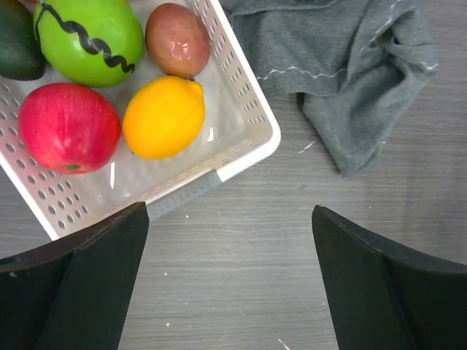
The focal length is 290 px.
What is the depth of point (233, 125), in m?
0.317
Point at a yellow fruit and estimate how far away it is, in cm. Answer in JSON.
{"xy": [164, 114], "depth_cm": 24.5}
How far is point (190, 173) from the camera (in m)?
0.283
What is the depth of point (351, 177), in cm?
34.6
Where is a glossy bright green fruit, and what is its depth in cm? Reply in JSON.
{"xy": [91, 39], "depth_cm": 21.4}
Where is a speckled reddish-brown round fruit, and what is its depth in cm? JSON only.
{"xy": [177, 38], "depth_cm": 24.6}
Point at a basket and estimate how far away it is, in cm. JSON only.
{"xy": [238, 135], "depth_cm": 31.7}
